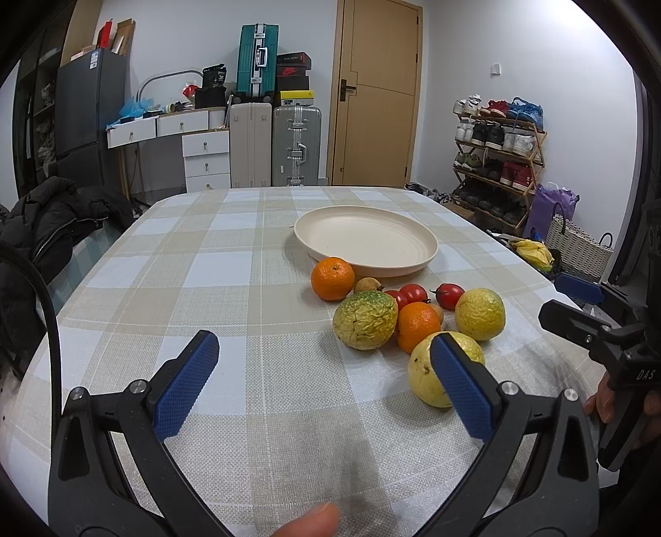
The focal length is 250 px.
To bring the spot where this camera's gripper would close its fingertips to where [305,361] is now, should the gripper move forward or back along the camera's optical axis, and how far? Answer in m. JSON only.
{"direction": "forward", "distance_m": 0.084}

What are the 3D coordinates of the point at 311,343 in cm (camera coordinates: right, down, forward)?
(-1.3, 8.0, 23.4)

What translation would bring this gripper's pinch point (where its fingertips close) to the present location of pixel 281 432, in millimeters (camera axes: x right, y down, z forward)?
(-30, 89, 19)

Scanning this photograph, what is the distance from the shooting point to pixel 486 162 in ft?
5.409

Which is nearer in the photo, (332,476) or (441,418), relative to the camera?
(332,476)

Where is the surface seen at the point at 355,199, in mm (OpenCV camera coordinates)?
(82, -157, 649)

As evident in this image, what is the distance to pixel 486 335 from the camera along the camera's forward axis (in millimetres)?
201

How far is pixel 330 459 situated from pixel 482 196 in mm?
2176

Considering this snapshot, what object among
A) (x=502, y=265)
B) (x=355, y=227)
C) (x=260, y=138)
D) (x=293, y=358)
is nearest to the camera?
(x=293, y=358)

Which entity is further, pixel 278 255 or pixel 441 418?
pixel 278 255

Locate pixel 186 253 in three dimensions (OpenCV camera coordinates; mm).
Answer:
(-221, -10, 366)

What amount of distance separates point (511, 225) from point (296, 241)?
1781 millimetres

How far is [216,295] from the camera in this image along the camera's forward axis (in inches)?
11.25

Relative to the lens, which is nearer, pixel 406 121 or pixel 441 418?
pixel 441 418

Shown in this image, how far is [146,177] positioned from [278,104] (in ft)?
5.072

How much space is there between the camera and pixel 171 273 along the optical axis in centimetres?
31.4

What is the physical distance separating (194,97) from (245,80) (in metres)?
0.541

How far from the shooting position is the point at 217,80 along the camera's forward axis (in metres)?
1.568

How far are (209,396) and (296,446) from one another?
8.0 cm

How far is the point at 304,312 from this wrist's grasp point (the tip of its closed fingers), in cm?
14.7

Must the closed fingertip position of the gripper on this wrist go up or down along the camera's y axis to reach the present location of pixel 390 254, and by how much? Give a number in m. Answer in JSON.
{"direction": "up", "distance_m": 0.043}

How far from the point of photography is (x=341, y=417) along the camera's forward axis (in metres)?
0.165

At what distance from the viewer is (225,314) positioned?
259mm

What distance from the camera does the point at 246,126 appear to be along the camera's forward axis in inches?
70.23

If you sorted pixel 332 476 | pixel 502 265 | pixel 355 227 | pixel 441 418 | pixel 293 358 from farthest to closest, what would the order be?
1. pixel 355 227
2. pixel 502 265
3. pixel 293 358
4. pixel 441 418
5. pixel 332 476

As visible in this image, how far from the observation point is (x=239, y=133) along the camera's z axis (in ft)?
5.909

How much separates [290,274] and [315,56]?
103.15 inches
